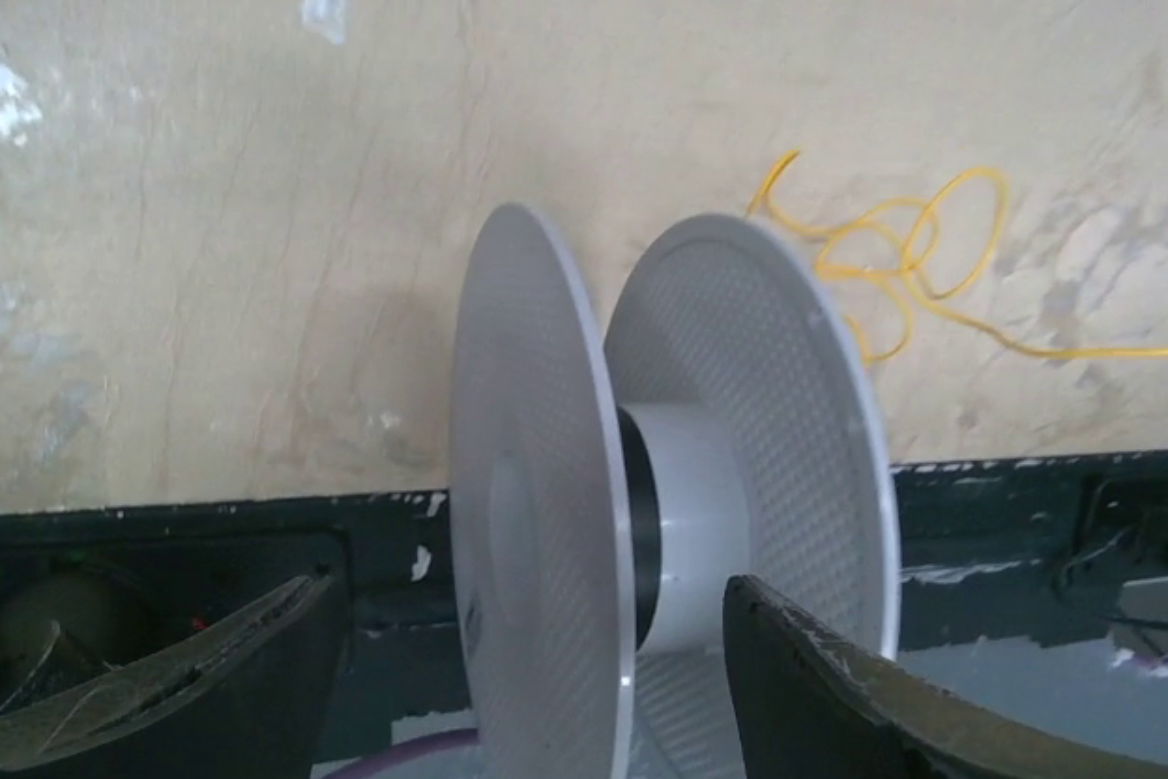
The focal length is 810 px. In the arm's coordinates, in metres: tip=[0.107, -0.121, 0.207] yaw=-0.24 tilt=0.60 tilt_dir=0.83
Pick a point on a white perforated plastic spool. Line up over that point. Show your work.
White perforated plastic spool: at (540, 525)
Where the gripper would land: (398, 377)
Error right in the picture ≈ 0.018 m
Error up in the picture ≈ -0.009 m
Picture right, in the arm's axes = (cos(yaw), sin(yaw)) = (cos(-0.24), sin(-0.24)) = (0.971, -0.238)
Picture up, in the arm's axes = (-sin(yaw), cos(yaw)) = (0.238, 0.971)
Move = error right * picture right + error up * picture up = 0.018 * (0.971, -0.238) + (-0.009) * (0.238, 0.971) = (0.015, -0.013) m
Goal = tip + move = (0.107, -0.121) + (0.015, -0.013) = (0.122, -0.134) m
Distance to move = sqrt(0.015^2 + (-0.013)^2) = 0.01985 m
Lined up before the move (within 0.02 m)? 0.01985 < 0.02, so yes
